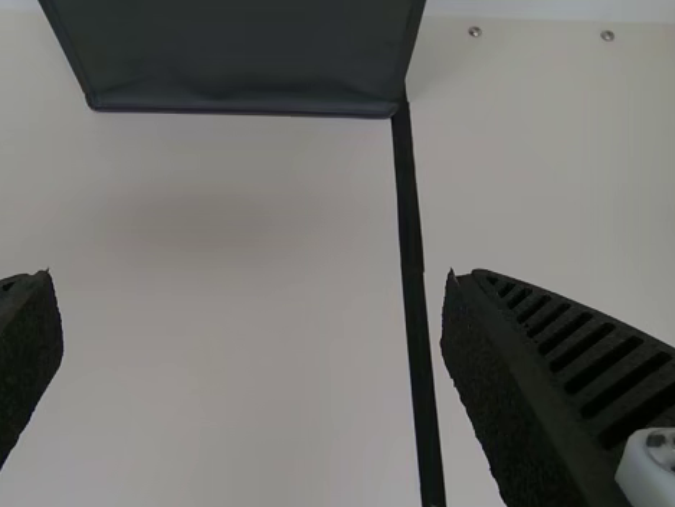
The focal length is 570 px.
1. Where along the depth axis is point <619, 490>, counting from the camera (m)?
0.07 m.
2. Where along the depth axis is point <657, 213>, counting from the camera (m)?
0.53 m.
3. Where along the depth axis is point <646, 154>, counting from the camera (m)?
0.56 m.
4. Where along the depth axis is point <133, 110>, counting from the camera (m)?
0.52 m.
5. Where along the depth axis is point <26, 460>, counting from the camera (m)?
0.39 m.
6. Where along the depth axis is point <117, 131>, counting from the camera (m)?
0.51 m.
